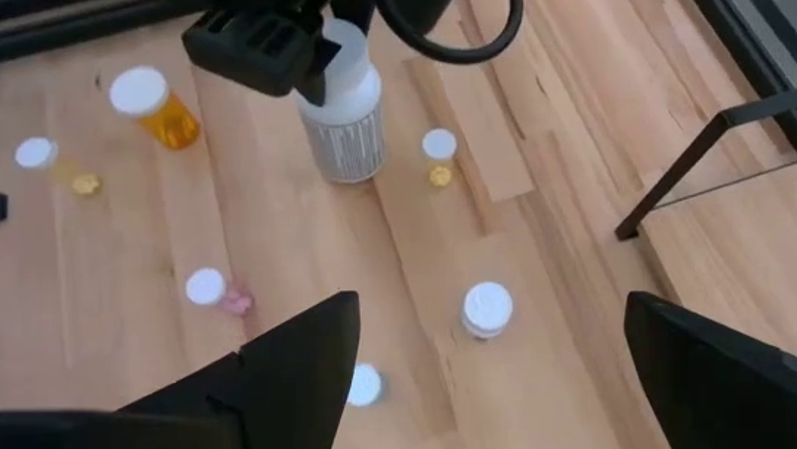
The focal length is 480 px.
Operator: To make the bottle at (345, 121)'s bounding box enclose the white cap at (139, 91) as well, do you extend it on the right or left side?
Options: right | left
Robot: left
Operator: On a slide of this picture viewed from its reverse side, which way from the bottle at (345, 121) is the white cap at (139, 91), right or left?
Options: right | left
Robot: right
